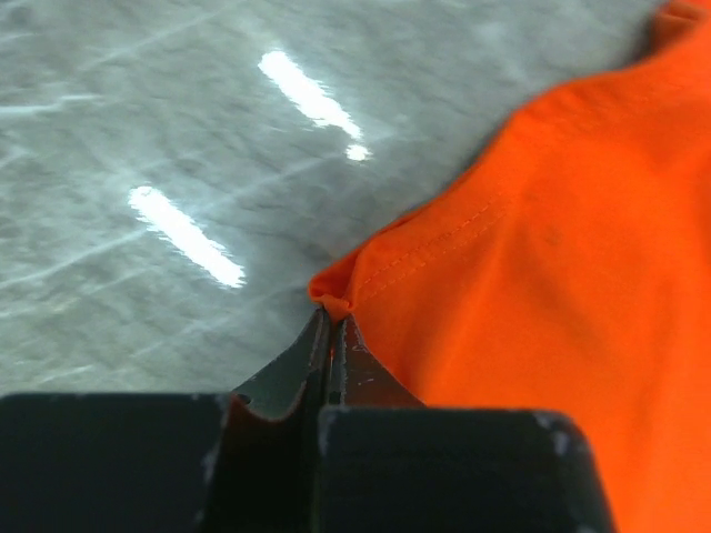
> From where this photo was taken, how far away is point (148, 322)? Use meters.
about 0.149 m
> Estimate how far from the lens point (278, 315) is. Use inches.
about 6.0 in
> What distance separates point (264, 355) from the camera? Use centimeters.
about 15.6 cm
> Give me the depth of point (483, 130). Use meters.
about 0.145 m
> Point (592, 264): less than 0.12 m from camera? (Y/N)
N
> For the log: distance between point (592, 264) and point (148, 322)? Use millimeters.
about 162 mm
